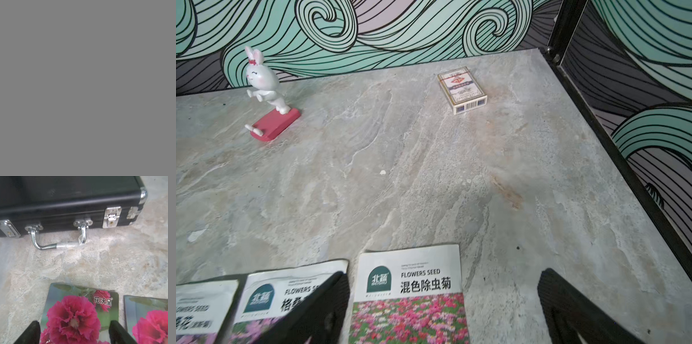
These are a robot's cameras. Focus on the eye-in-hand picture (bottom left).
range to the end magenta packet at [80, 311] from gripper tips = 66 millimeters
